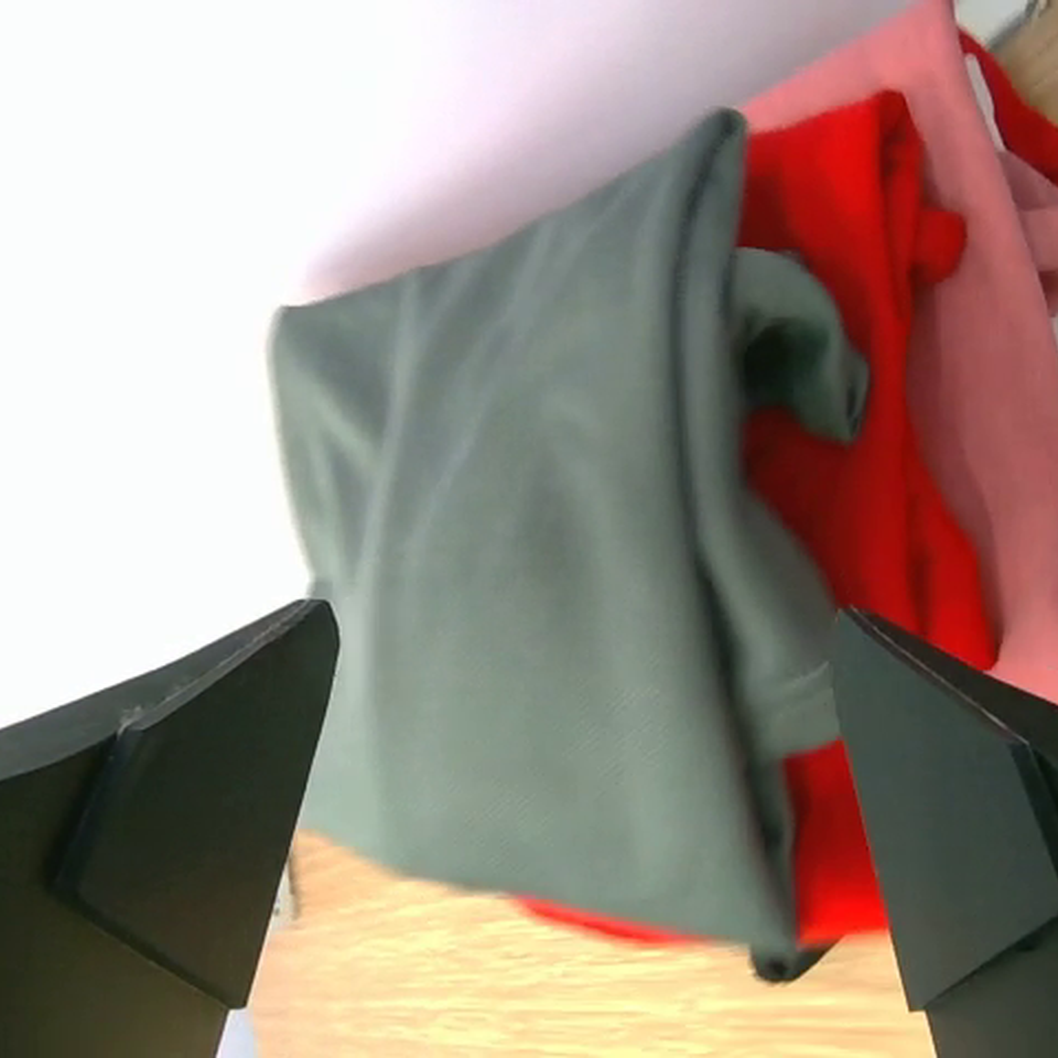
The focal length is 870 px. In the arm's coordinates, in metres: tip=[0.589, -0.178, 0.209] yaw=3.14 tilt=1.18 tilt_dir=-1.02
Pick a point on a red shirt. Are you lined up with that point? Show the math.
Red shirt: pixel (854, 508)
Spot straight below the gripper: (788, 619)
Gap right in the image ≈ 0.003 m
Gap up in the image ≈ 0.025 m
Image right, in the arm's axes = (cos(yaw), sin(yaw)) = (cos(3.14), sin(3.14)) = (-1.000, 0.002)
Image up, in the arm's axes = (-sin(yaw), cos(yaw)) = (-0.002, -1.000)
Move = gap right × image right + gap up × image up = 0.003 × (-1.000, 0.002) + 0.025 × (-0.002, -1.000) = (-0.003, -0.025) m
Goal = tip + move = (0.589, -0.178) + (-0.003, -0.025) = (0.586, -0.203) m
Length of the move = √((-0.003)² + (-0.025)²) = 0.025 m
Lined up (within 0.02 m)? 0.025 ≥ 0.02, so no
